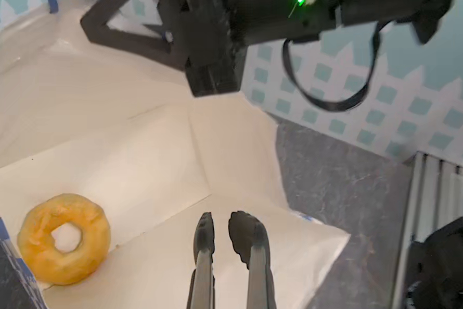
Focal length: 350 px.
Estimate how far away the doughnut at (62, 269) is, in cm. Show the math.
Physical span ≈ 9.3 cm
Edge pixels: (46, 201), (84, 278)
Span in pixels = √((84 - 46)² + (278 - 201)²) = 86 px
Distance from the camera = focal length × physical span / span in pixels = 350 × 9.3 / 86 = 37.8 cm
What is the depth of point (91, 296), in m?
0.393
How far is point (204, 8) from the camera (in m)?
0.171
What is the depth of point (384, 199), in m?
0.593
